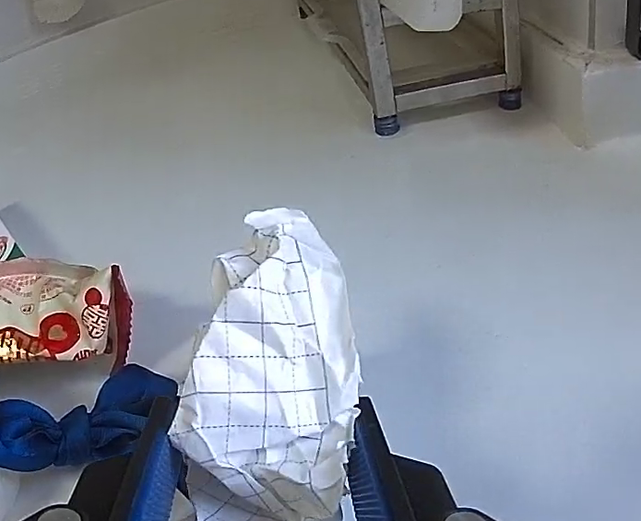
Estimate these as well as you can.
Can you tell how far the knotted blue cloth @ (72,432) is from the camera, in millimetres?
157
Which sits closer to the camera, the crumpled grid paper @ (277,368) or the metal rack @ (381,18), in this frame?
crumpled grid paper
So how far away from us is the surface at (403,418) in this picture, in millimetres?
164
